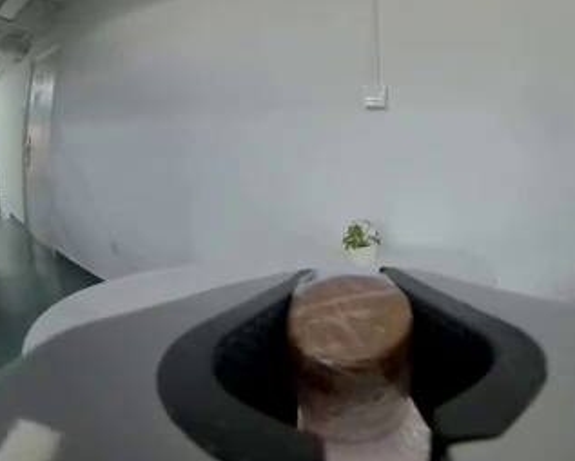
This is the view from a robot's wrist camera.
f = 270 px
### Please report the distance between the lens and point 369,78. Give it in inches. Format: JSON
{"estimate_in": 37.7}

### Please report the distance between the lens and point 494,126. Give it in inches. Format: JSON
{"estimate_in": 30.7}

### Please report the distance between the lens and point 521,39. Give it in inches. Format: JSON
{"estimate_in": 24.4}

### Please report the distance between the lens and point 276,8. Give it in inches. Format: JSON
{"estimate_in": 41.9}

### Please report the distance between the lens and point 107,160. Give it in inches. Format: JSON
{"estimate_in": 75.8}

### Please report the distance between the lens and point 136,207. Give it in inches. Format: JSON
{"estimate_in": 71.9}

